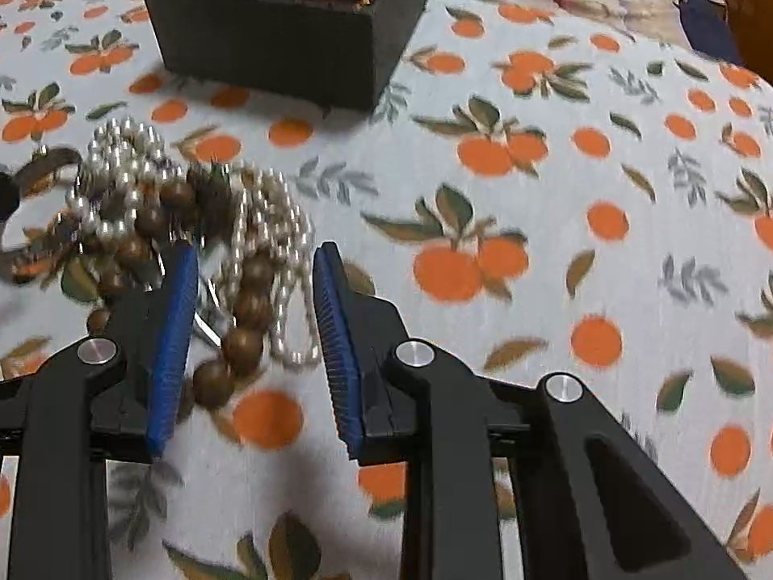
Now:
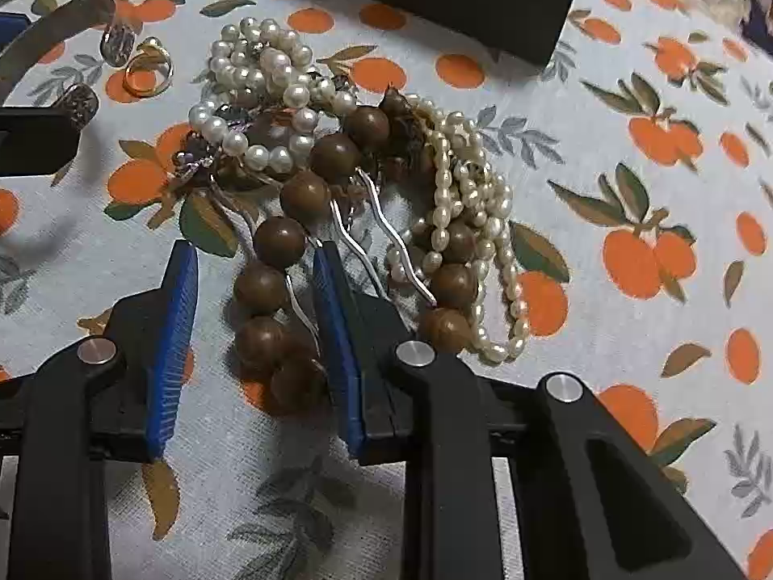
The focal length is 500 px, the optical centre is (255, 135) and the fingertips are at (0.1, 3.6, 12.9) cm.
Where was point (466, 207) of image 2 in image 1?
[261, 245]
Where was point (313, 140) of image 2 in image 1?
[136, 213]
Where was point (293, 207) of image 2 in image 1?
[124, 263]
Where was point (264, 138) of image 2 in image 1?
[110, 214]
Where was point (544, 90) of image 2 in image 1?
[369, 133]
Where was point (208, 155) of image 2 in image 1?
[75, 232]
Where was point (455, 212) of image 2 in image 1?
[250, 250]
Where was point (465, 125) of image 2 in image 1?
[276, 180]
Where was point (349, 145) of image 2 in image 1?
[161, 212]
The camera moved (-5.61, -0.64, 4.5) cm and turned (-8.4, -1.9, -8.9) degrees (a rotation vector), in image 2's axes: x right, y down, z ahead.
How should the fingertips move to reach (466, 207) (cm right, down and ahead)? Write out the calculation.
Same point in image 1: (261, 245)
Lens distortion: too large to triangulate
Depth ~ 13.3 cm
Right of the camera ~ 6.0 cm
Down from the camera ~ 2.1 cm
From the fingertips = (right, down, depth) - fingertips = (6.0, 2.1, 13.3) - (0.1, 3.6, 12.9) = (5.9, -1.5, 0.4) cm
Would the fingertips close on that exact spot? no
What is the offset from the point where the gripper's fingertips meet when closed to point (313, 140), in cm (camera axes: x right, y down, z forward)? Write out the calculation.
Same point in image 1: (136, 213)
Lens distortion: small
Without the rotation = (136, 213) rotated by (8.4, 1.9, 8.9) degrees = (150, 121)
Disparity in x = 150 - 313 = -163 px
Pixels from centre = 150 - 255 = -105 px
Depth = (focal length * move right - pixels from centre * move ahead) / disparity = (500 * (-5.61) - (-105) * 4.5) / (-163) = (-2805 - (-472.5)) / (-163) = -2332.5 / (-163) = 14.3 cm
Right of the camera = (x - centre x) * depth / focal length = (313 - 255) * 14.3 / 500 = 1.7 cm
Down from the camera = (y - centre y) * depth / focal length = (140 - 135) * 14.3 / 500 = 0.1 cm
From the fingertips = (right, down, depth) - fingertips = (1.7, 0.1, 14.3) - (0.1, 3.6, 12.9) = (1.6, -3.5, 1.4) cm
Would the fingertips close on that exact spot? no
